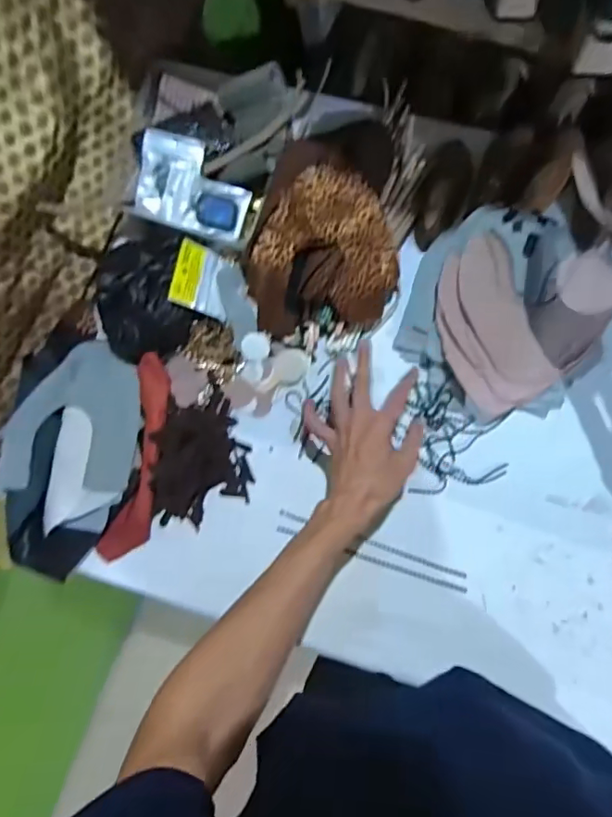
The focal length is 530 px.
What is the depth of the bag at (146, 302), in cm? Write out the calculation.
Edges: (136, 240), (162, 357)
True size ~ 14.4 cm
Size in the image = sqrt((162 - 136)**2 + (357 - 240)**2) = 120 px
Depth = focal length * true size / size in the image = 530 * 14.4 / 120 = 63.6 cm
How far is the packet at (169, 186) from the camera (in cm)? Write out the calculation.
Edges: (175, 134), (163, 224)
True size ~ 11.2 cm
Size in the image = sqrt((175 - 163)**2 + (224 - 134)**2) = 91 px
Depth = focal length * true size / size in the image = 530 * 11.2 / 91 = 65.2 cm
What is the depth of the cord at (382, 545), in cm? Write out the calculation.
Edges: (279, 512), (466, 577)
True size ~ 24.0 cm
Size in the image = sqrt((466 - 279)**2 + (577 - 512)**2) = 198 px
Depth = focal length * true size / size in the image = 530 * 24.0 / 198 = 64.2 cm
